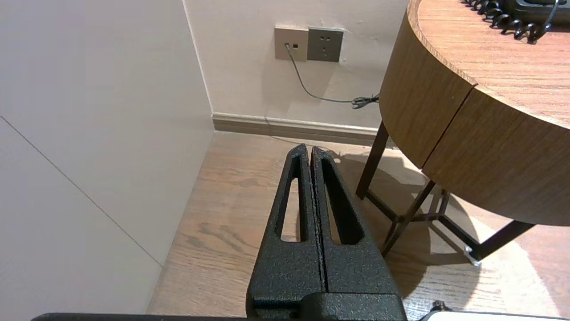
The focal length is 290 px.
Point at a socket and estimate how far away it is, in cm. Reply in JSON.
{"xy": [325, 38], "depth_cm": 71.8}
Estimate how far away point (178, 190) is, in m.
0.796
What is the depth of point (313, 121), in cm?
96.2
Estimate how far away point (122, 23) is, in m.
0.500
